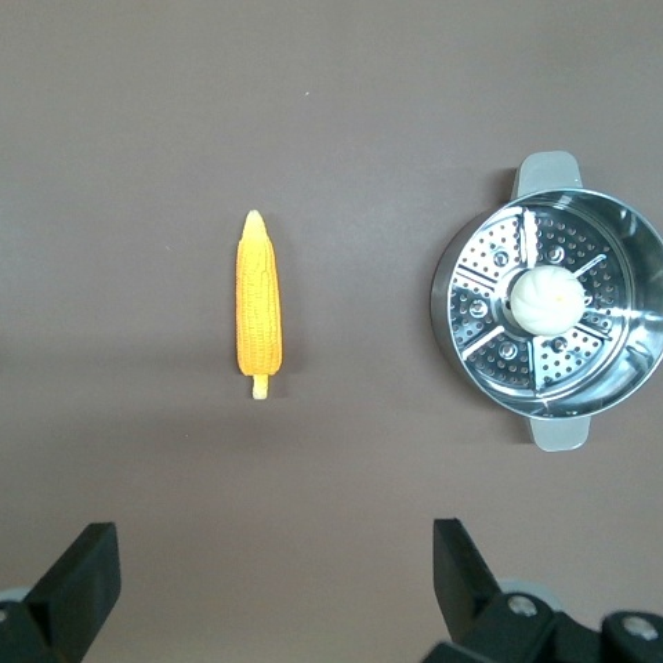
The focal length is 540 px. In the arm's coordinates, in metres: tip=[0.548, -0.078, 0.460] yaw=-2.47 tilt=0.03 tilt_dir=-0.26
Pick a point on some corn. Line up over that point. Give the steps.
Corn: at (258, 316)
Where the gripper would land: (307, 348)
Gap right in the image ≈ -0.052 m
Gap up in the image ≈ 0.040 m
Image right, in the arm's axes = (cos(yaw), sin(yaw)) = (cos(-2.47), sin(-2.47)) = (-0.783, -0.622)
Image up, in the arm's axes = (-sin(yaw), cos(yaw)) = (0.622, -0.783)
Move = gap right × image right + gap up × image up = -0.052 × (-0.783, -0.622) + 0.040 × (0.622, -0.783) = (0.066, 0.001) m
Target = tip + move = (0.548, -0.078) + (0.066, 0.001) = (0.614, -0.077) m
Distance to move = √(0.066² + 0.001²) = 0.066 m
Lined up to begin with (within 0.02 m)? 0.066 ≥ 0.02, so no
